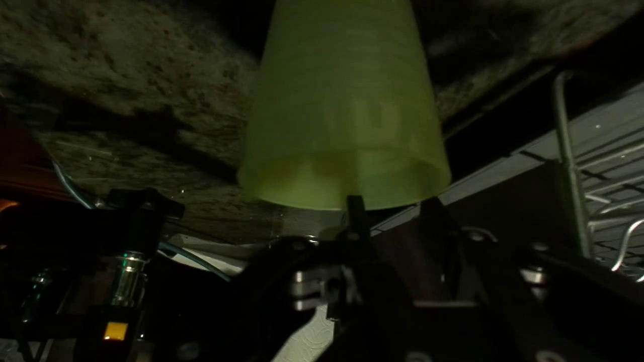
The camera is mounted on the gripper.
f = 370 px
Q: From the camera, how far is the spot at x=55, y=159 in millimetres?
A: 378
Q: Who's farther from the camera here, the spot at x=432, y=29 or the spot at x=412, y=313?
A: spot at x=432, y=29
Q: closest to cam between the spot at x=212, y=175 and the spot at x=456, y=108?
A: spot at x=456, y=108
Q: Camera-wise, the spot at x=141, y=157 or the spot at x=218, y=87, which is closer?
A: spot at x=218, y=87
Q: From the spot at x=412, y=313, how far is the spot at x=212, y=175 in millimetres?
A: 322
